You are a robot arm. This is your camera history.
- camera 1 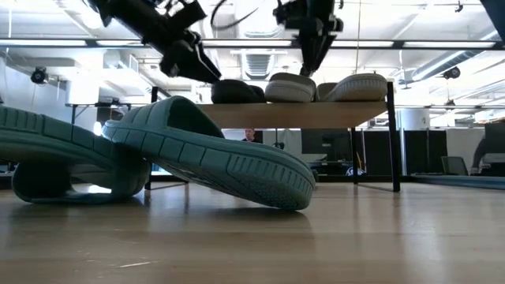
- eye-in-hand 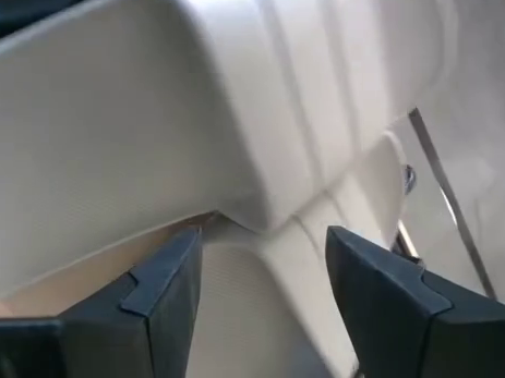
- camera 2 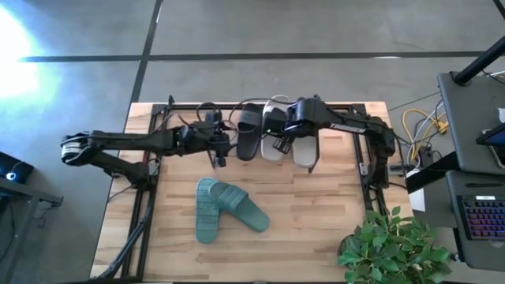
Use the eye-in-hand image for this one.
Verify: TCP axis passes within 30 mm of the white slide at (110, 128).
nope
